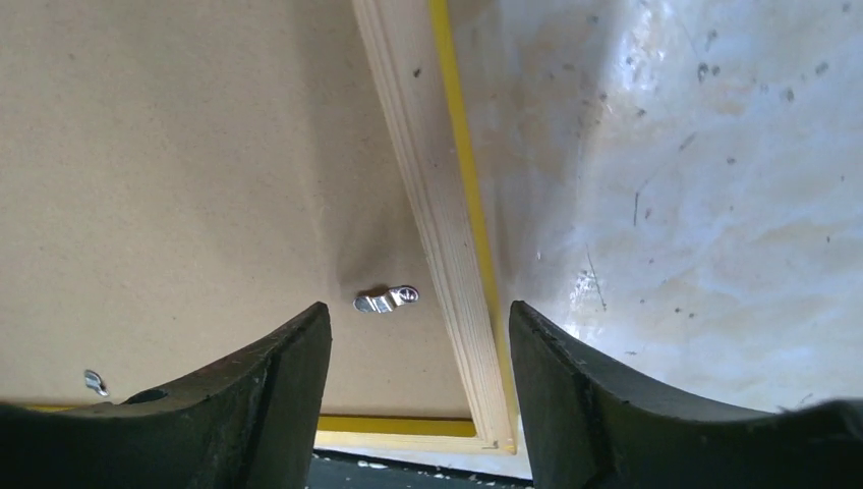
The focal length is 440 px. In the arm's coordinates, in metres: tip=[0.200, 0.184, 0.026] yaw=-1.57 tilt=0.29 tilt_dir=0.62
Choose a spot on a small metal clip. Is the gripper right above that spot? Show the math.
Small metal clip: pixel (400, 295)
Where the gripper would land: (426, 285)
Gap right in the image ≈ -0.010 m
Gap up in the image ≈ -0.007 m
Image right, in the arm's axes = (cos(yaw), sin(yaw)) = (cos(-1.57), sin(-1.57)) = (0.001, -1.000)
Image up, in the arm's axes = (-sin(yaw), cos(yaw)) = (1.000, 0.001)
Move = gap right × image right + gap up × image up = -0.010 × (0.001, -1.000) + (-0.007) × (1.000, 0.001) = (-0.007, 0.010) m
New position = tip + move = (0.200, 0.184) + (-0.007, 0.010) = (0.193, 0.194) m
Length of the move = √((-0.007)² + 0.010²) = 0.012 m
Lined up (within 0.02 m)? 0.012 < 0.02, so yes
